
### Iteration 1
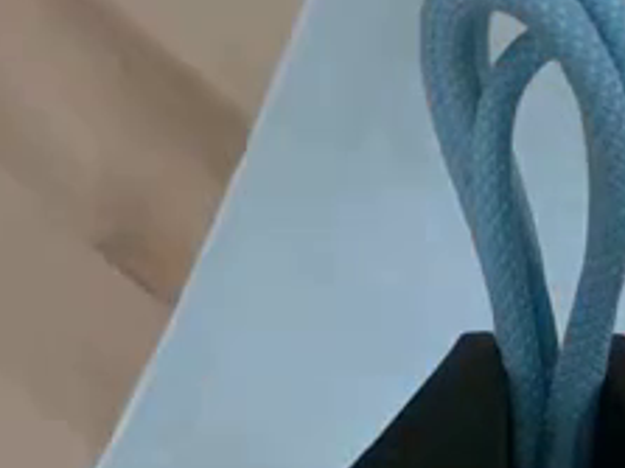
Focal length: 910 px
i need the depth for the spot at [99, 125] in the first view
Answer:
The spot at [99, 125] in the first view sits about 222 mm away.

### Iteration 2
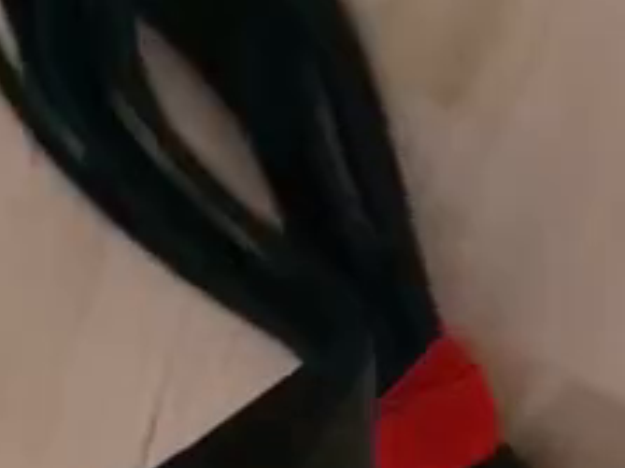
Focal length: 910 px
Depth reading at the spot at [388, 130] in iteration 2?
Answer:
Close to 132 mm.
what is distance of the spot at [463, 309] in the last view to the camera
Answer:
That's 140 mm.
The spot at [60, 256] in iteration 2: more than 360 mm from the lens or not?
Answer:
no
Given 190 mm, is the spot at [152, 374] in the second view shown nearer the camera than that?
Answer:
yes
